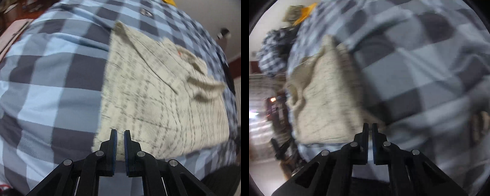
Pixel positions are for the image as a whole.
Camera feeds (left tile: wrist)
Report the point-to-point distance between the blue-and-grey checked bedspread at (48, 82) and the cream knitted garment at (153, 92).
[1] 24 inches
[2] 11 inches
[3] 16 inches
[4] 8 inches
[4]
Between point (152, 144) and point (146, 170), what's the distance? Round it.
4 inches
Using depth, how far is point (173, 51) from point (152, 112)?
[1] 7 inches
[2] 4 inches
[1]
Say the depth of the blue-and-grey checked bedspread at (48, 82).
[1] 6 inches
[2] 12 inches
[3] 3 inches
[1]
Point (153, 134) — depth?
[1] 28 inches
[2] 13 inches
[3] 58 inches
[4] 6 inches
[4]
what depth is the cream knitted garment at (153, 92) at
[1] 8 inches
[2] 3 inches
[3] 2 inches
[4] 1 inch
[1]
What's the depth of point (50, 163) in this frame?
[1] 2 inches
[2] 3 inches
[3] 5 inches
[3]
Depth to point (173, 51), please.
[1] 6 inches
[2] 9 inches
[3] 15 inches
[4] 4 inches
[2]
